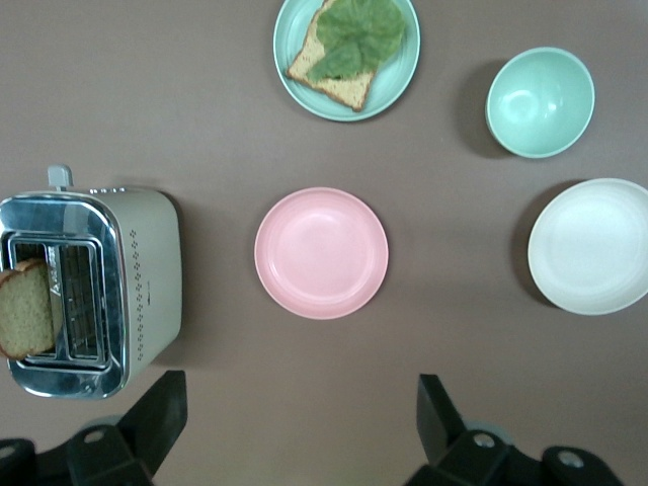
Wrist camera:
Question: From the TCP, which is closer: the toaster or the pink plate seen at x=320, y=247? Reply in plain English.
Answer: Of the toaster and the pink plate, the one with less distance to the fingertips is the toaster.

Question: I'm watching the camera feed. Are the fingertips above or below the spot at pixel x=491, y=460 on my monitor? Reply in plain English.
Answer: The fingertips appear above the spot at pixel x=491, y=460 in the picture.

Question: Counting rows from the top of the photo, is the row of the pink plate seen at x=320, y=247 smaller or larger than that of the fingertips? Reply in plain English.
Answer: The row number is smaller for the pink plate seen at x=320, y=247.

